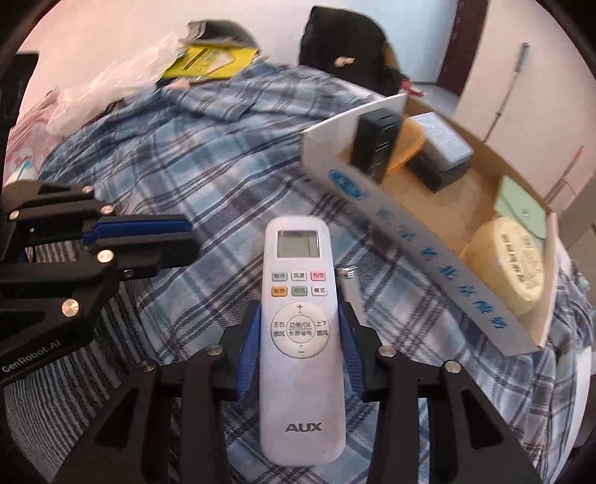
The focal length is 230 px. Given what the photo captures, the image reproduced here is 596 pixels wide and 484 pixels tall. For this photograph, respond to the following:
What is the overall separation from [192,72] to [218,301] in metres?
0.448

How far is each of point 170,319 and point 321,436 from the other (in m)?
0.108

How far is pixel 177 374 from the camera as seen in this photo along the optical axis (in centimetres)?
6.7

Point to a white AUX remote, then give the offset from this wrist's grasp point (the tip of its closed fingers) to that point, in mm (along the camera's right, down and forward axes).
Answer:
(298, 257), offset (0, -32, 2)

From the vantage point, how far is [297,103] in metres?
0.251

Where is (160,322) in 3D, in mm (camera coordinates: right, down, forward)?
(-86, 46, 120)

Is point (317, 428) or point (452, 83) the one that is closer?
point (317, 428)

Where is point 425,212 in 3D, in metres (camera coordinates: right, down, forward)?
(0.109, -0.031, 0.171)

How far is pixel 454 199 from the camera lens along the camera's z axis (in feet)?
0.588

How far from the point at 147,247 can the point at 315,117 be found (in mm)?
242

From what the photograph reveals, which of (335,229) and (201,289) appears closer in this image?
(201,289)

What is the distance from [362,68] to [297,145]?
1203mm

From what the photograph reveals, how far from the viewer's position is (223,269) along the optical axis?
144mm

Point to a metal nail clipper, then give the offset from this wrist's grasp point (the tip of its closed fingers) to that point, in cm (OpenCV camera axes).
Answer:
(348,272), offset (3.0, -2.2, 0.5)

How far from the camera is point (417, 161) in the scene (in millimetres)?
183

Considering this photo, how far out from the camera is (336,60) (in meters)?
0.963

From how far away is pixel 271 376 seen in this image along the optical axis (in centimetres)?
9.6

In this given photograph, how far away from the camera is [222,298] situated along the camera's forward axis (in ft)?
0.440

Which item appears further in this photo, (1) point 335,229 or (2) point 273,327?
(1) point 335,229
